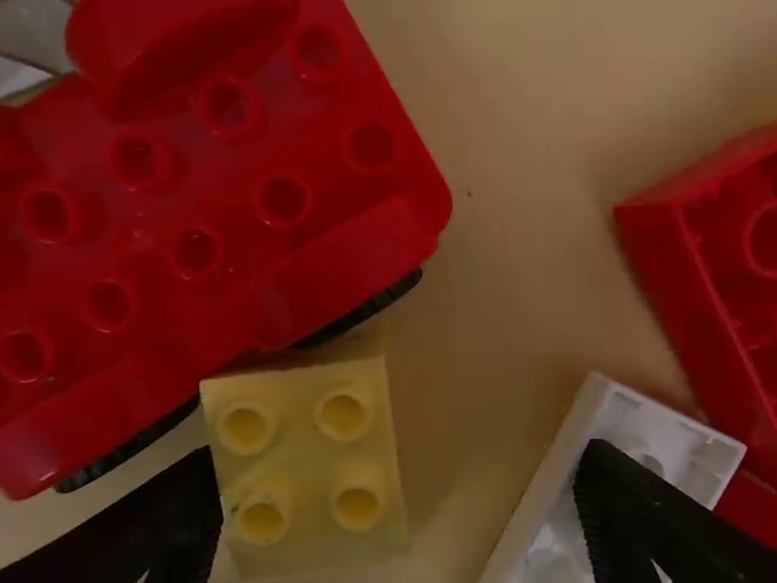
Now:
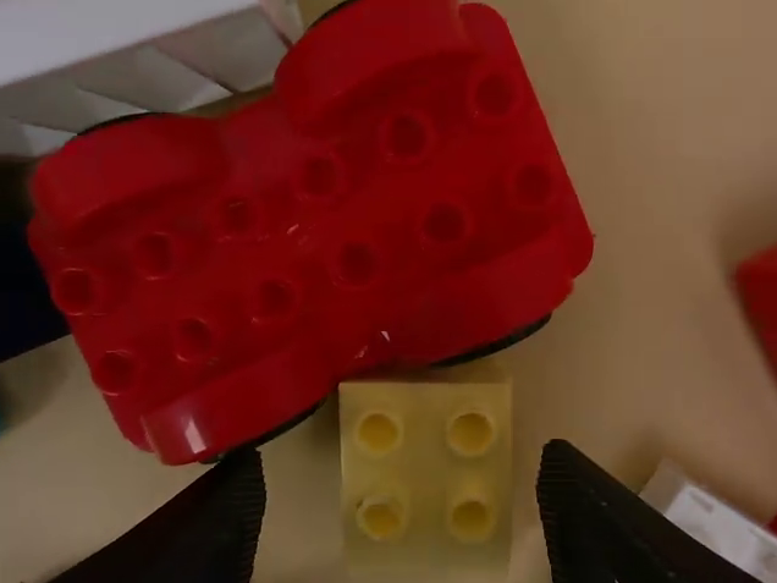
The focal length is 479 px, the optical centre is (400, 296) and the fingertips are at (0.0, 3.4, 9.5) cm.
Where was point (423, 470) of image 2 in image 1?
[300, 462]
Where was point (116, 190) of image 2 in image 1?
out of view
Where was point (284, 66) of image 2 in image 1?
[72, 35]
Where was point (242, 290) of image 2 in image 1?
[72, 296]
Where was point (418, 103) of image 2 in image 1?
[237, 68]
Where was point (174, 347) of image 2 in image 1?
[3, 367]
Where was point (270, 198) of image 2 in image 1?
[90, 191]
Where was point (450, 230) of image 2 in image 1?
[292, 205]
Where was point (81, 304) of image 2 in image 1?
out of view
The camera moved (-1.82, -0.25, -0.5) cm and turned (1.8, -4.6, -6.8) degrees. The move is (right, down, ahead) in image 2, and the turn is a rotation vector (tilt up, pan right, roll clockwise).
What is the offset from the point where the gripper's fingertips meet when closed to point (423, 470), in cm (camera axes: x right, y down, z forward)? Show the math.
Same point in image 1: (300, 462)
Lens distortion: small
With the camera's turn undone = (300, 462) rotated by (-1.8, 4.6, 6.8) degrees = (319, 466)
Parallax in x = 319 - 423 = -104 px
Pixels from centre = 319 - 400 = -81 px
Depth = (focal length * move right - pixels from centre * move ahead) / parallax = (479 * (-1.82) - (-81) * (-0.5)) / (-104) = (-871.78 - 40.5) / (-104) = -912.28 / (-104) = 8.8 cm
Right of the camera = (x - centre x) * depth / focal length = (423 - 400) * 8.8 / 479 = 0.4 cm
Down from the camera = (y - centre y) * depth / focal length = (470 - 296) * 8.8 / 479 = 3.2 cm
From the fingertips = (right, down, depth) - fingertips = (0.4, 3.2, 8.8) - (0.0, 3.4, 9.5) = (0.4, -0.2, -0.7) cm
Between the fingers? yes
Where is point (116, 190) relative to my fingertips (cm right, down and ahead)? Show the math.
Same point in image 1: out of view, so can't triangulate
Estimated depth ≈ 7.6 cm
Right of the camera = (x - centre x) * depth / focal length = (116 - 400) * 7.6 / 479 = -4.5 cm
Down from the camera = (y - centre y) * depth / focal length = (190 - 296) * 7.6 / 479 = -1.7 cm
From the fingertips = (right, down, depth) - fingertips = (-4.5, -1.7, 7.6) - (0.0, 3.4, 9.5) = (-4.5, -5.1, -1.9) cm
Between the fingers? no
